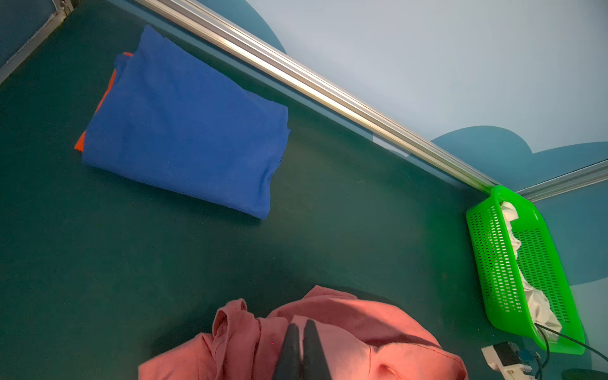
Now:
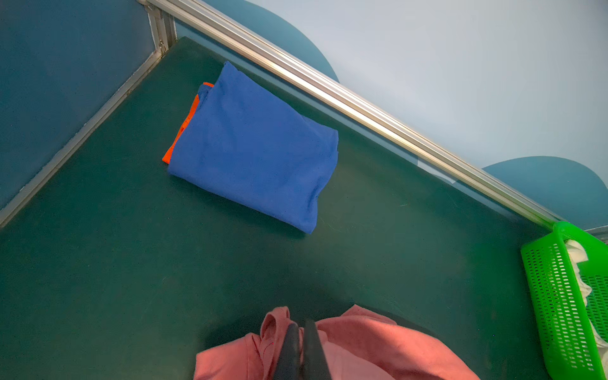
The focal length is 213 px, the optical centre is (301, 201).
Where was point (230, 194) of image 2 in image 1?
[166, 183]
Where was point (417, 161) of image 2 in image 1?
[372, 137]
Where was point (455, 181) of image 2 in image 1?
[408, 155]
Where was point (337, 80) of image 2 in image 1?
[283, 50]
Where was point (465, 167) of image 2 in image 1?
[415, 140]
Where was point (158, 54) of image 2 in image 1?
[61, 17]
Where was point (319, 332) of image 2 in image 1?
[282, 319]
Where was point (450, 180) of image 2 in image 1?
[403, 153]
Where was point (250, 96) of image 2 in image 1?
[183, 68]
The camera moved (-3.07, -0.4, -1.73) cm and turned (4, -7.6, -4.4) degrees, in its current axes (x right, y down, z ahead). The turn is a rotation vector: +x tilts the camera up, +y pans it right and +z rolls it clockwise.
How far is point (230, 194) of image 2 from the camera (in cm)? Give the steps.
Match in image 1: (166, 183)
Lens distortion: small
With the camera's turn undone = (166, 183) rotated by (-4, 7.6, 4.4) degrees = (204, 190)
Shift in x = 204 − 230 = -26 px
Pixels from centre = 204 − 301 = -97 px
Depth = (focal length × move right − pixels from centre × move ahead) / shift = (213 × (-3.07) − (-97) × (-1.73)) / (-26) = (-653.91 − 167.81) / (-26) = -821.72 / (-26) = 31.6 cm
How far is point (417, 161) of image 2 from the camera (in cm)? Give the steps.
Match in image 1: (372, 137)
Lens distortion: small
With the camera's turn undone = (372, 137) rotated by (-4, 7.6, 4.4) degrees = (408, 157)
Shift in x = 408 − 417 = -9 px, too small to triangulate
Depth ≈ 54.0 cm
